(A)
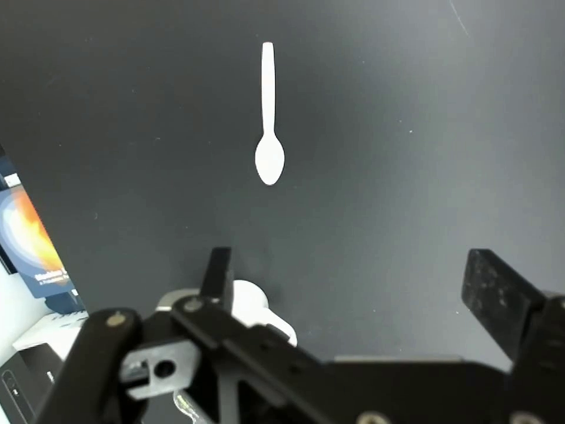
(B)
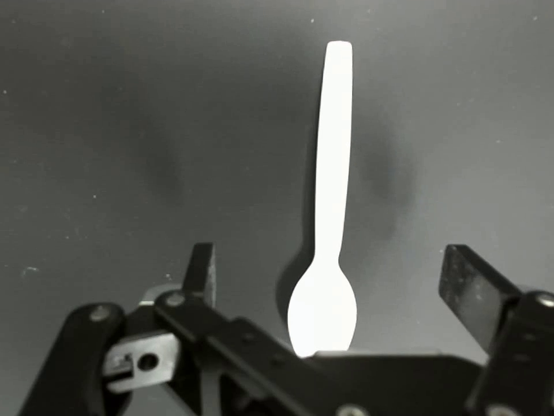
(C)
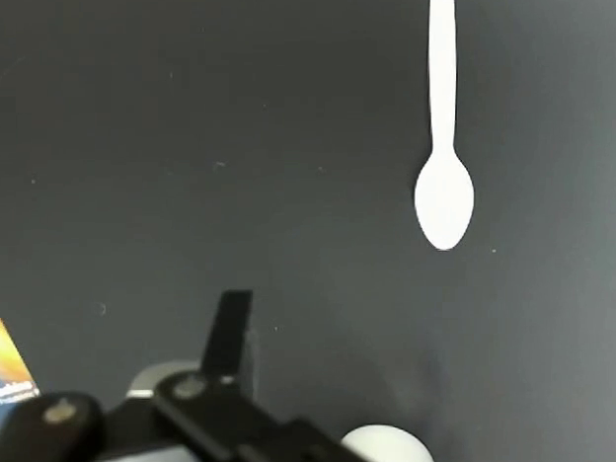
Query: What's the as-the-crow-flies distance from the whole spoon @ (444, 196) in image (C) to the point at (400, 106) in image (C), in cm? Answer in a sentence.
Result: The distance of the whole spoon @ (444, 196) in image (C) from the point at (400, 106) in image (C) is about 5.6 cm.
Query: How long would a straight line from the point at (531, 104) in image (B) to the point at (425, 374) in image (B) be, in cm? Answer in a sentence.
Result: The distance from the point at (531, 104) in image (B) to the point at (425, 374) in image (B) is 14.3 cm.
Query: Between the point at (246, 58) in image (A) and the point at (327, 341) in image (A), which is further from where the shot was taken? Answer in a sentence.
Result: From the camera's viewpoint, the farther of the point at (327, 341) in image (A) and the point at (246, 58) in image (A) is the point at (327, 341) in image (A).
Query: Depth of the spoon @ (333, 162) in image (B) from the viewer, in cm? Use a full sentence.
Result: The distance between the camera and the spoon @ (333, 162) in image (B) comes out to 18.1 cm.
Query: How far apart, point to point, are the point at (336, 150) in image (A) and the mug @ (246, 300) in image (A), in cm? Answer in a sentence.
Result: The real-world distance between the point at (336, 150) in image (A) and the mug @ (246, 300) in image (A) is approximately 20.5 cm.
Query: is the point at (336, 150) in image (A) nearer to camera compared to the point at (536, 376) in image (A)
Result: no
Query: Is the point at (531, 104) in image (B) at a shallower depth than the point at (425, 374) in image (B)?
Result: no
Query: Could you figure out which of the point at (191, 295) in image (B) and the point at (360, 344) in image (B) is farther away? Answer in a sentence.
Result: Of the point at (191, 295) in image (B) and the point at (360, 344) in image (B), the one sitting further away is the point at (360, 344) in image (B).
